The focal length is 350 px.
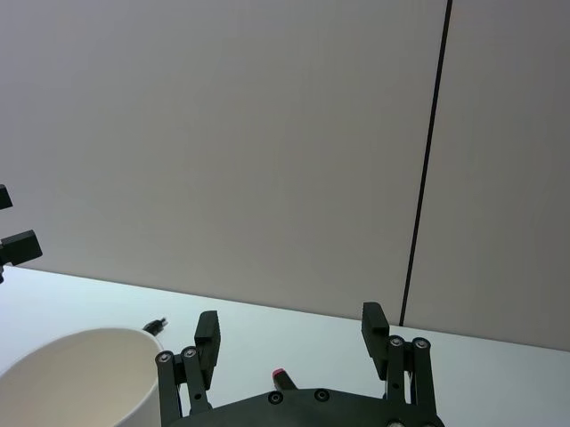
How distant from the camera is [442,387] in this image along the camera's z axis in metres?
0.359

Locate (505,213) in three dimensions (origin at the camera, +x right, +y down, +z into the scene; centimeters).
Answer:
(22.3, -0.1, 35.0)

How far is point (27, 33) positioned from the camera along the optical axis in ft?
1.332

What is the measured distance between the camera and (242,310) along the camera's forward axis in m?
0.454

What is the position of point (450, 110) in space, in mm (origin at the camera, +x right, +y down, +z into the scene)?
(158, -98, 329)

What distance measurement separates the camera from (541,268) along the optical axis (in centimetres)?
36.1

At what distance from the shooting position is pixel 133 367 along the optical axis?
22.4 cm

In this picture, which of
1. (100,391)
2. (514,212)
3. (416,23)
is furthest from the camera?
(514,212)

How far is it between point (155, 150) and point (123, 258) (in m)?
0.172

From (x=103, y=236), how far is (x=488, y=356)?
0.507m

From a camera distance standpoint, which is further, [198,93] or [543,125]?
[198,93]

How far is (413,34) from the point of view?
1.032ft

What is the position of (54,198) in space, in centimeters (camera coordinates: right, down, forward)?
(-31.8, -2.1, 48.4)

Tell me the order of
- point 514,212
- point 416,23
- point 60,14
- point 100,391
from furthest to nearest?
point 60,14 > point 514,212 > point 416,23 > point 100,391

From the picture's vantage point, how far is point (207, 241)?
1.473ft

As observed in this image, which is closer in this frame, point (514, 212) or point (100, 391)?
point (100, 391)

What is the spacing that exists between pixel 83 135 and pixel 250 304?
0.995ft

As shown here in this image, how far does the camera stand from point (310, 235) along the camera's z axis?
41.1 cm

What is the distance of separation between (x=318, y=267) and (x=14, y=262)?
0.295 metres

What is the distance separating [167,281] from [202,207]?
131 mm

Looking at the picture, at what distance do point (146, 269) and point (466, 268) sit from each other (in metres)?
0.407

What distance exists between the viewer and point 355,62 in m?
0.335

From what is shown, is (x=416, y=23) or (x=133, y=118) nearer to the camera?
(x=416, y=23)
